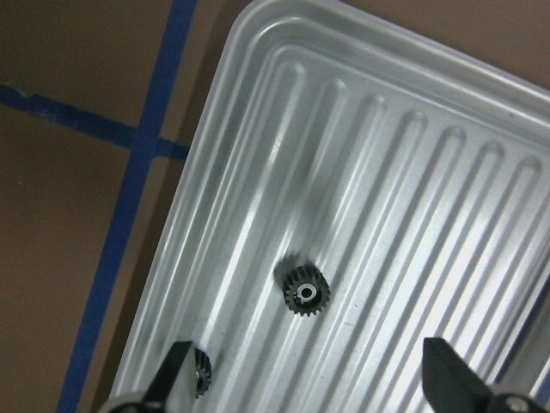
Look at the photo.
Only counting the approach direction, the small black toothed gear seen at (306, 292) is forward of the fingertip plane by 3.0 centimetres.
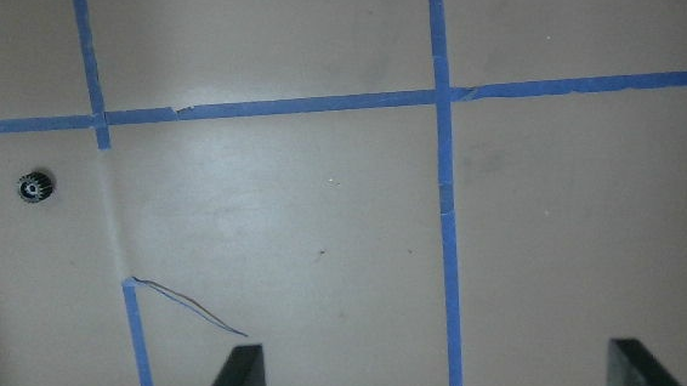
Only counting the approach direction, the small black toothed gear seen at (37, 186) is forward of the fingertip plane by 25.3 centimetres.
